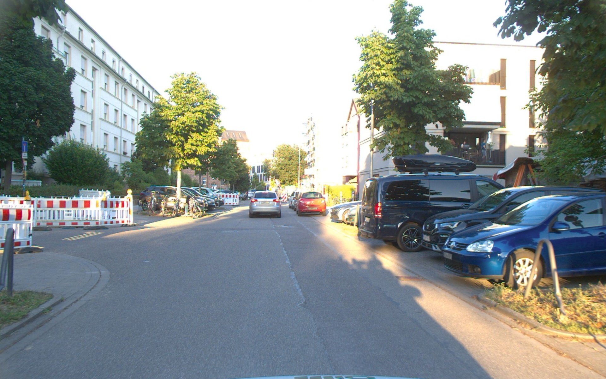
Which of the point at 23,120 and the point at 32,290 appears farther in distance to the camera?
the point at 23,120

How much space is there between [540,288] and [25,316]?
6944 mm

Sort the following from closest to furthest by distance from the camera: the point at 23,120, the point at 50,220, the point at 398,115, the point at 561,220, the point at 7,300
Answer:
the point at 7,300, the point at 561,220, the point at 398,115, the point at 50,220, the point at 23,120

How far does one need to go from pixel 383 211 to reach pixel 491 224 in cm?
390

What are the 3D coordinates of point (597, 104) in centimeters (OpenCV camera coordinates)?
(437, -118, 768)

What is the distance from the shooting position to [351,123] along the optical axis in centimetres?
7358

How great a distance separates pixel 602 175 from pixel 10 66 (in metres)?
26.8

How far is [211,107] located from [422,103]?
13893 millimetres

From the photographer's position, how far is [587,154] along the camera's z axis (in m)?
17.6

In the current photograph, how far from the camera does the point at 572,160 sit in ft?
57.4

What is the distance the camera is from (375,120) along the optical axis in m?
20.6

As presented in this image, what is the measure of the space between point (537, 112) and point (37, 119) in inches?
945

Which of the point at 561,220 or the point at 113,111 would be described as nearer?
the point at 561,220

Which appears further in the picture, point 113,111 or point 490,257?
point 113,111

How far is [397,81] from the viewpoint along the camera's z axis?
17784 mm

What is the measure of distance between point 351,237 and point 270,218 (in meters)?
11.5

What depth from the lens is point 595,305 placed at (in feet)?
21.2

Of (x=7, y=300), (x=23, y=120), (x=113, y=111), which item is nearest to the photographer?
(x=7, y=300)

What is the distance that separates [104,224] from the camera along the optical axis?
62.1 ft

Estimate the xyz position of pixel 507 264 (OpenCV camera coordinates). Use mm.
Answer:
(3147, 1174, 8014)

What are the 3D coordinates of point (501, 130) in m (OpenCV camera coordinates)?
(14.58, -4.00, 38.34)

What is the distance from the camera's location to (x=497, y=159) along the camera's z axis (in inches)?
1521

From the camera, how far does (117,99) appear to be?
57932 millimetres
